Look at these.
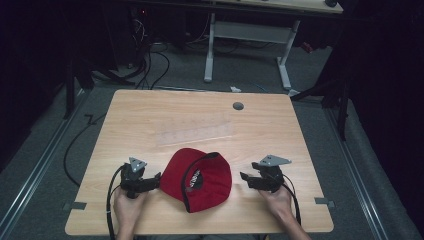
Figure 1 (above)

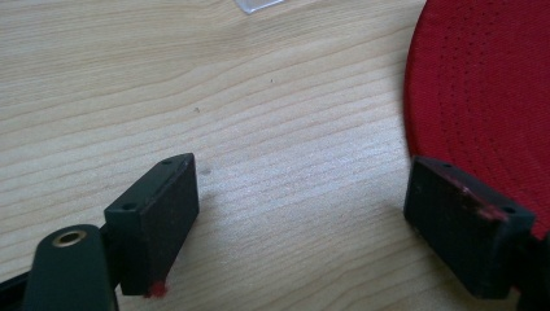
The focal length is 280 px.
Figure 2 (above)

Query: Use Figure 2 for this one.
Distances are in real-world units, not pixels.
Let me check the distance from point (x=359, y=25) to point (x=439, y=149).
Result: 4.0 inches
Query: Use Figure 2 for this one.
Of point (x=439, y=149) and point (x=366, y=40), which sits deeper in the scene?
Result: point (x=366, y=40)
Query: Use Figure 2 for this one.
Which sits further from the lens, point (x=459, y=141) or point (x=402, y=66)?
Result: point (x=402, y=66)
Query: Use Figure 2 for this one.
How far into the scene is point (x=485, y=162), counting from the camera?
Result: 5.2 inches
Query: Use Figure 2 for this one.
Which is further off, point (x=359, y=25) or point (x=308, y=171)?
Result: point (x=359, y=25)
